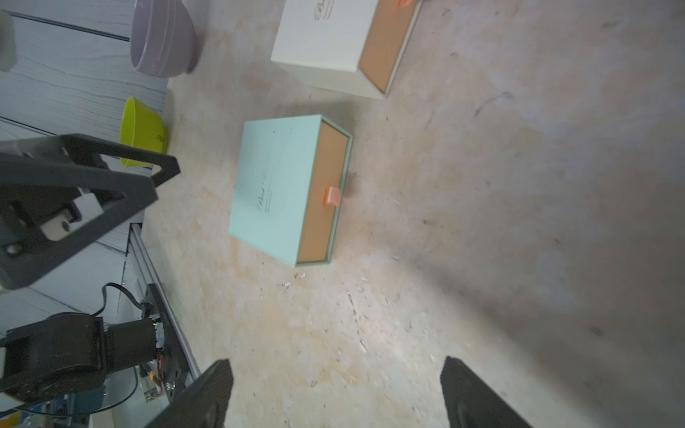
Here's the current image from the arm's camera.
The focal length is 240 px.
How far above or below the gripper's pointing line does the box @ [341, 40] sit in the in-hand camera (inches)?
up by 4.6 in
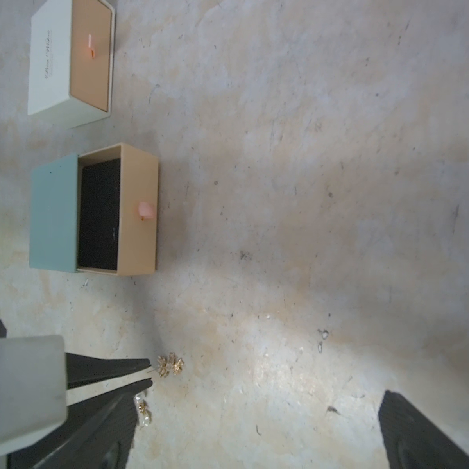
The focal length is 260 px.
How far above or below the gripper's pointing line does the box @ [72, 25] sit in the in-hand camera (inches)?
up by 5.8 in
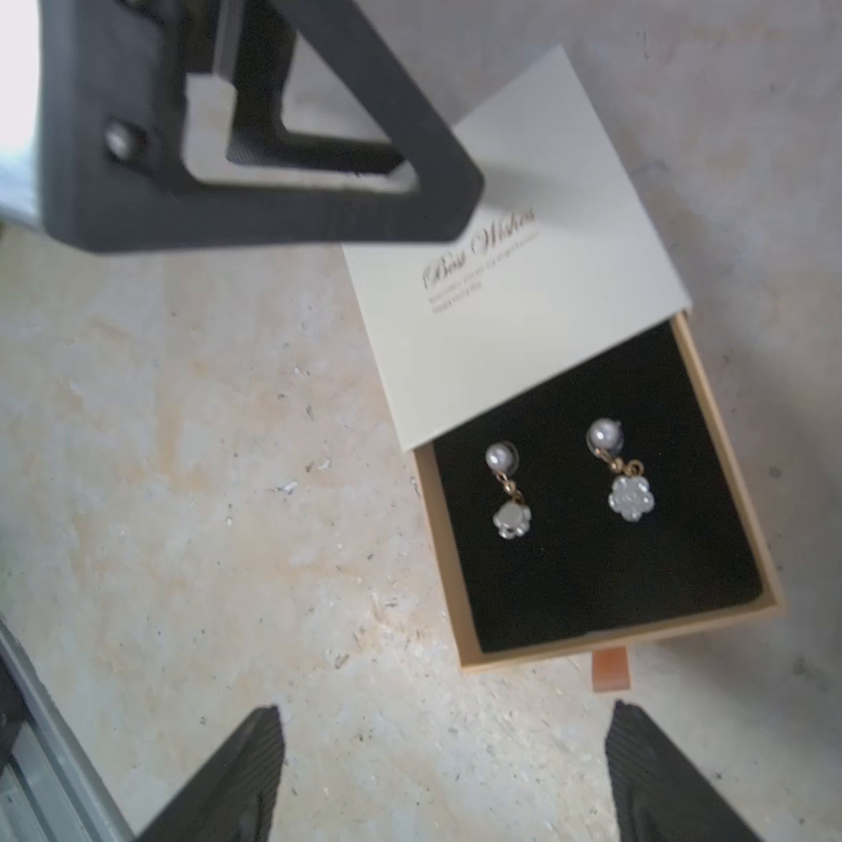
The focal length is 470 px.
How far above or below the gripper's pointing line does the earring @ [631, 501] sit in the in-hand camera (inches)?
up by 0.6 in
